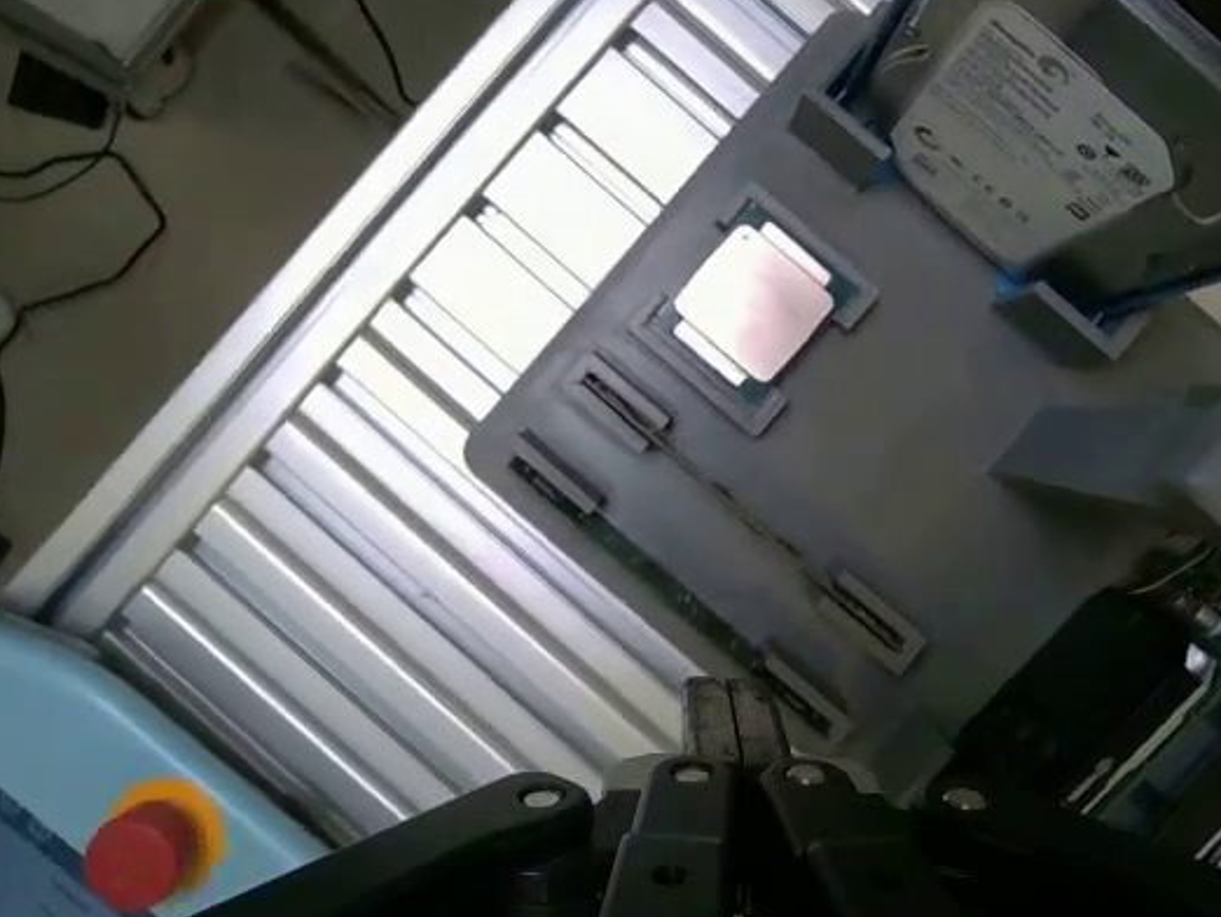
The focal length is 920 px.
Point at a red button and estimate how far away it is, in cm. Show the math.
Pixel: (141, 855)
Endpoints: (109, 822), (177, 889)
Span in pixels = √((177 - 109)² + (889 - 822)²) = 95 px
Actual span ≈ 2.9 cm
Depth = focal length × actual span / span in pixels = 920 × 2.9 / 95 = 28.1 cm
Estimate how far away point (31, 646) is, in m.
0.295
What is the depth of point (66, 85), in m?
1.208
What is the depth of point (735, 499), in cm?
31.9
